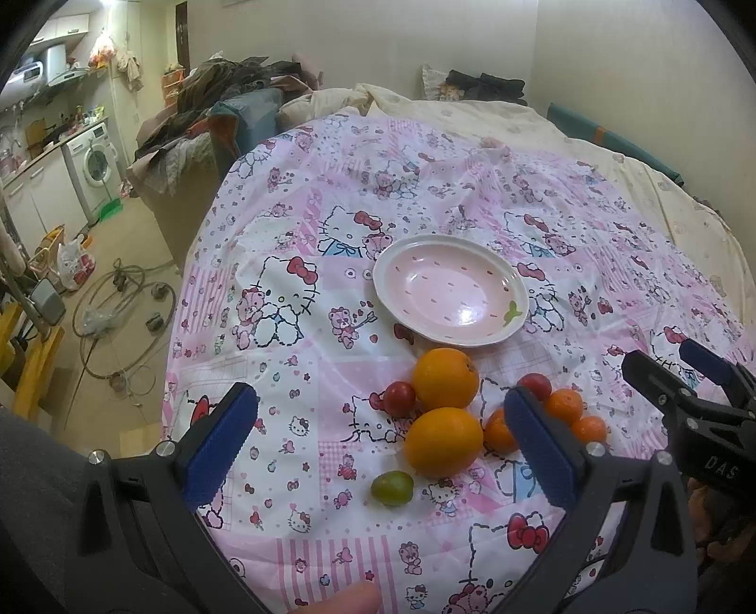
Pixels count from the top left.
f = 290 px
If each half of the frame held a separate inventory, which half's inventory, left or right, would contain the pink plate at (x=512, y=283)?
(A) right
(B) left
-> (A)
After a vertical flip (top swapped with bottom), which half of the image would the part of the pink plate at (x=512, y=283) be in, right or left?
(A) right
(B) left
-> (A)
